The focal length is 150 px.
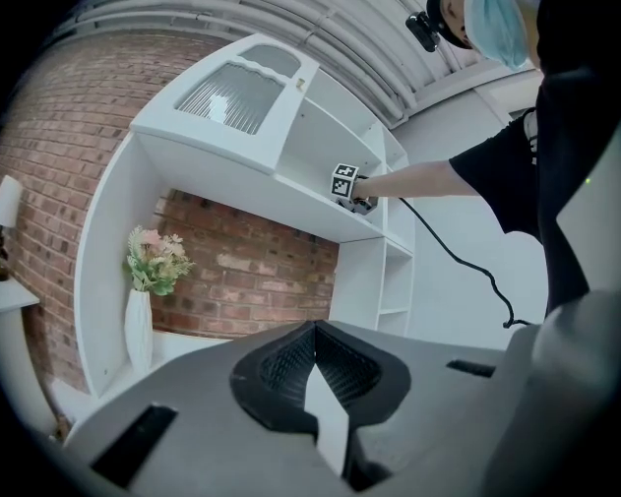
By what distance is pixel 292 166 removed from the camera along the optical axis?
56.5cm

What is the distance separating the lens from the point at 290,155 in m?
0.562

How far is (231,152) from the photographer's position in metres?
0.215

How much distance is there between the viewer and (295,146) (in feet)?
1.750

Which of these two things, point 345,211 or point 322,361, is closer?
point 322,361

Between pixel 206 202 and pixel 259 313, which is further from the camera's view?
pixel 259 313

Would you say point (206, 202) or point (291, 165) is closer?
point (206, 202)

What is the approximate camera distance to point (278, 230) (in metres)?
0.599

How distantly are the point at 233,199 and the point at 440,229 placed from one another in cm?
117.8

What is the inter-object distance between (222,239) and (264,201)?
229mm

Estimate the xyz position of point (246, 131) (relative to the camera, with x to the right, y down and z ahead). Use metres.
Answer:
(-0.123, -0.226, 0.230)

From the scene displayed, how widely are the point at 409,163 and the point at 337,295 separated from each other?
51.58 inches

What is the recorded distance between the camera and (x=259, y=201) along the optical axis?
0.390m

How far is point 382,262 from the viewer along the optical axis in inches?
18.50

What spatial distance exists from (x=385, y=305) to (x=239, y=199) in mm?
767

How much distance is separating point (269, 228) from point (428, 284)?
101.5cm

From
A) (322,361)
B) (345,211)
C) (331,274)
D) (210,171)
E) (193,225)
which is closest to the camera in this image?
(322,361)

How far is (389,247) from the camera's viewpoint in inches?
21.04

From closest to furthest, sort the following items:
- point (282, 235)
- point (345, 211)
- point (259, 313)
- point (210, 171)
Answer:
point (210, 171) < point (345, 211) < point (259, 313) < point (282, 235)

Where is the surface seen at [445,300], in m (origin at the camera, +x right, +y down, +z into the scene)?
(0.828, 0.321, 0.699)

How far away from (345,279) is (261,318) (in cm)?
36.9

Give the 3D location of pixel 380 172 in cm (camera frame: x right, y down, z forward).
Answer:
(28.5, -31.1, 53.8)

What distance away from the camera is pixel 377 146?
1.892 feet
